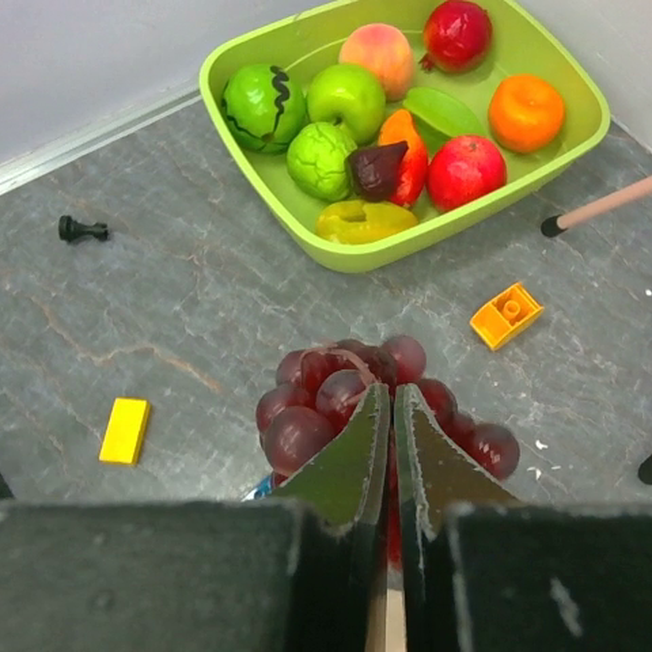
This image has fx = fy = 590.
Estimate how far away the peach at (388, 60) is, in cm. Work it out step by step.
Real size ~ 7.5 cm
Opposite edges: (353, 32), (411, 79)
Size in the image = sqrt((411 - 353)**2 + (79 - 32)**2) = 75 px
Distance from the camera = focal length * real size / size in the image = 590 * 7.5 / 75 = 59.0 cm
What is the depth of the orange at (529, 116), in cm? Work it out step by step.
Real size ~ 7.7 cm
Opposite edges: (493, 95), (557, 133)
Size in the image = sqrt((557 - 493)**2 + (133 - 95)**2) = 74 px
Distance from the camera = focal length * real size / size in the image = 590 * 7.7 / 74 = 61.4 cm
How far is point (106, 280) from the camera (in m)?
0.53
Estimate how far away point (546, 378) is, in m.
0.53
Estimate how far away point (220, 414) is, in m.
0.48
